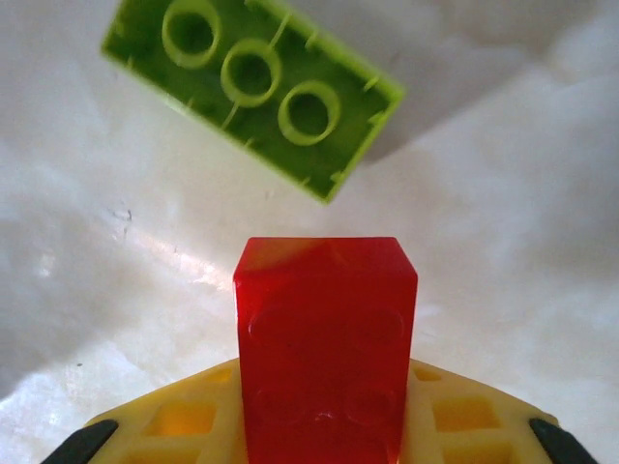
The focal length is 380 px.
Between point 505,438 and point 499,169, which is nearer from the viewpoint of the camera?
point 505,438

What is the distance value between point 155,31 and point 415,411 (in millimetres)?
99

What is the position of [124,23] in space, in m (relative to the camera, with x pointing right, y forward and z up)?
(-0.042, 0.086, 0.048)

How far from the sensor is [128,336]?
0.132 meters

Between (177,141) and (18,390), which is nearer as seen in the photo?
(177,141)

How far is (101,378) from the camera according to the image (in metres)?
0.138

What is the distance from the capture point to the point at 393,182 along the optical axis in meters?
0.112

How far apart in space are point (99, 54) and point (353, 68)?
75 millimetres

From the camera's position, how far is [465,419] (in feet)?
0.210

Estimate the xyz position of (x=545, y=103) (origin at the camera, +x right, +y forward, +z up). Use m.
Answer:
(0.064, 0.103, 0.036)

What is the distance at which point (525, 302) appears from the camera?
4.66 inches

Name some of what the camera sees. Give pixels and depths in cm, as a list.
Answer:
- upturned lime brick (253, 92): 9.1 cm
- red brick (326, 338): 6.5 cm

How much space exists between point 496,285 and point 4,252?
6.36 inches

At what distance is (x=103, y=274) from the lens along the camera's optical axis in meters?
0.126

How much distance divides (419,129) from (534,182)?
0.037 metres

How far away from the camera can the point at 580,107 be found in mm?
103

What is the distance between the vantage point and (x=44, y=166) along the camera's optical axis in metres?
0.118

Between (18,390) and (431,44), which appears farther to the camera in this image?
(18,390)
